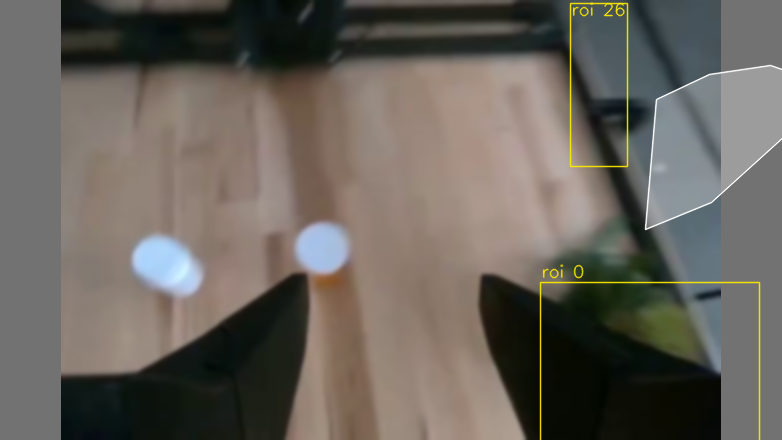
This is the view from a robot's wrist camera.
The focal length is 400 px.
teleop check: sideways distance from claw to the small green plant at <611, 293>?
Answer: 0.190 m to the right, more or less.
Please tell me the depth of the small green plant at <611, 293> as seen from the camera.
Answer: Depth: 0.319 m.
